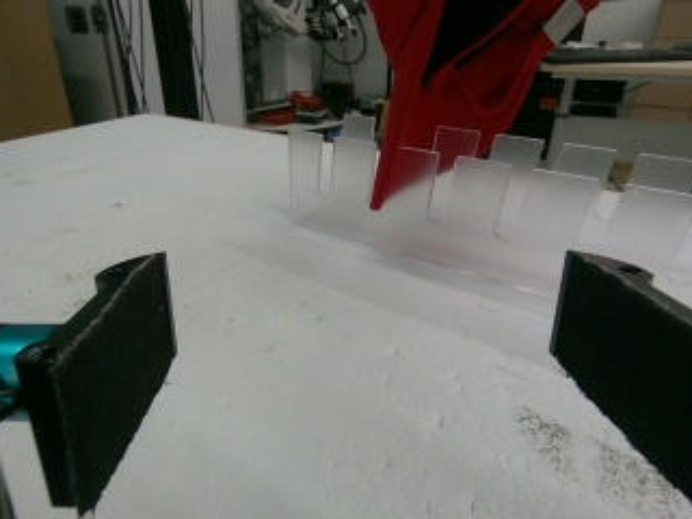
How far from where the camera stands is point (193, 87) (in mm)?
1460

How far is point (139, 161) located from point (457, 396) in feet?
1.351

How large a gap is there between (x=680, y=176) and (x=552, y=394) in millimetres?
148

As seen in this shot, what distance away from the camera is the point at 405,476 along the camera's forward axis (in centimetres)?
15.6

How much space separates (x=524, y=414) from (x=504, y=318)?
0.208 ft

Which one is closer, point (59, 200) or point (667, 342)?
point (667, 342)

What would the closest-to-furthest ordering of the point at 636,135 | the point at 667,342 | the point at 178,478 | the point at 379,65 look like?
the point at 667,342, the point at 178,478, the point at 636,135, the point at 379,65

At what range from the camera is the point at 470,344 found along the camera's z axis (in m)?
0.219

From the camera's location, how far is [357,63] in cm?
356.2

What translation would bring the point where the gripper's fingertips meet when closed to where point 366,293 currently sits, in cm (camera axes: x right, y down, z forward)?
(1.0, 1.2, 14.3)

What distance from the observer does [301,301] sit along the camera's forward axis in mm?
246

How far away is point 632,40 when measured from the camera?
257.2 centimetres

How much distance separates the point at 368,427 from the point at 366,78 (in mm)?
3687

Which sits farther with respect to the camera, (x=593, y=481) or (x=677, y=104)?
(x=677, y=104)

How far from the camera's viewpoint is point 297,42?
10.148 ft

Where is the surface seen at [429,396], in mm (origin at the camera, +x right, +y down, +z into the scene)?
(33, 54, 189)

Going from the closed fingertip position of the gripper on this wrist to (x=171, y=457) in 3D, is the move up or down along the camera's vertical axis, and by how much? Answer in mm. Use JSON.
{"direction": "down", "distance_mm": 63}

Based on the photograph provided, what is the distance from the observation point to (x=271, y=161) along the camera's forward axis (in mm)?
472

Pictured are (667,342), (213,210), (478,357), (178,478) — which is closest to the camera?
(667,342)

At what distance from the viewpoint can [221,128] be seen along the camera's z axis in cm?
59.8

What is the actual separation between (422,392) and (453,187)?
4.56 inches

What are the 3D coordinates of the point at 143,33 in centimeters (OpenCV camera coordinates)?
(-62.2, -69.5, 139.6)

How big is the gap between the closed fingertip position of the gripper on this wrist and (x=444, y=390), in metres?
0.100

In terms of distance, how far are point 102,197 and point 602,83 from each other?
2.573m

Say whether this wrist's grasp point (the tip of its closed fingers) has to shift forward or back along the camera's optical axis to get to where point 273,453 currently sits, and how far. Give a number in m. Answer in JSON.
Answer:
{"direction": "forward", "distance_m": 0.050}

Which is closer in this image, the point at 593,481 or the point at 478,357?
the point at 593,481

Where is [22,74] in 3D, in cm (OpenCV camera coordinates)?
(-121.3, -69.5, 166.9)
